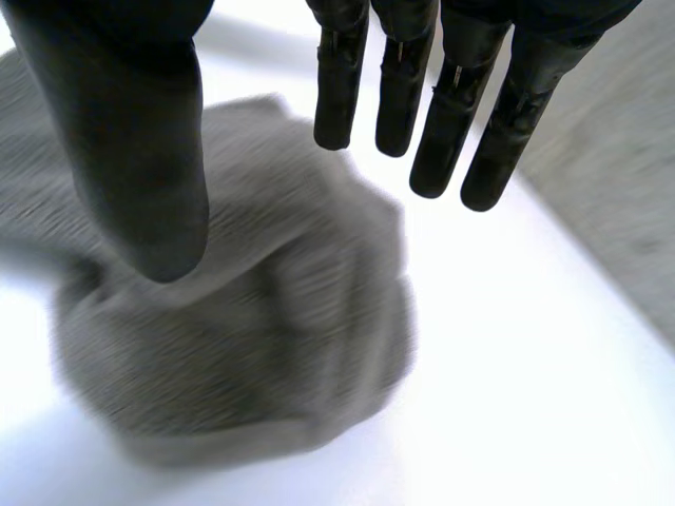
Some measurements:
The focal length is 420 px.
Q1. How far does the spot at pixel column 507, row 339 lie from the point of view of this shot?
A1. 410 millimetres

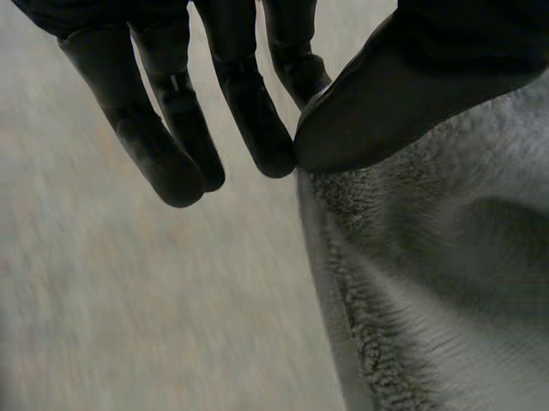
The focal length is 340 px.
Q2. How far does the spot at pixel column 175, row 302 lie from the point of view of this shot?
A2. 572 millimetres

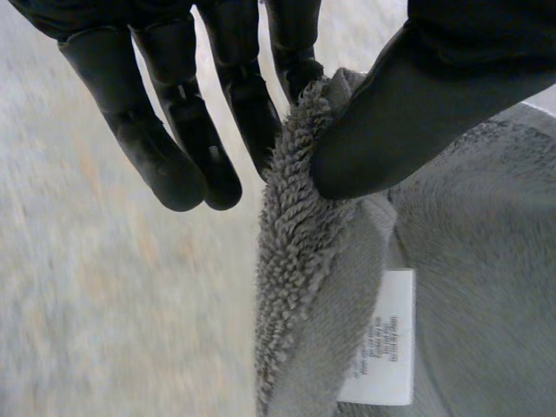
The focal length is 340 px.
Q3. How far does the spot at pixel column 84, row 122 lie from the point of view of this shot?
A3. 570 millimetres

